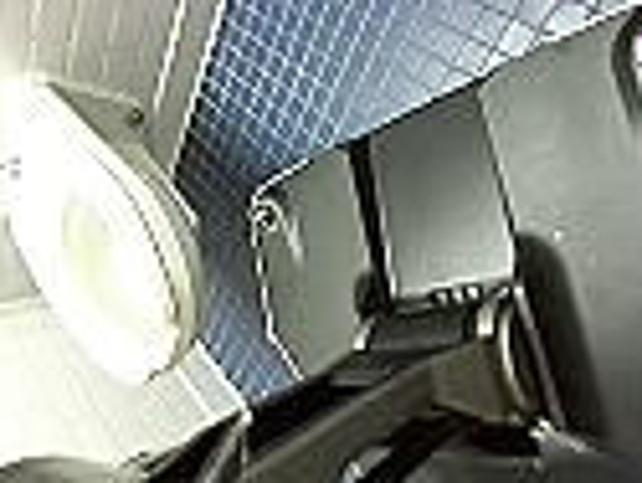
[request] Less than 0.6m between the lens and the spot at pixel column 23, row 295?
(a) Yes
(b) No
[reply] b
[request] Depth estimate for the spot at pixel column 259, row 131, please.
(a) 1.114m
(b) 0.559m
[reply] a
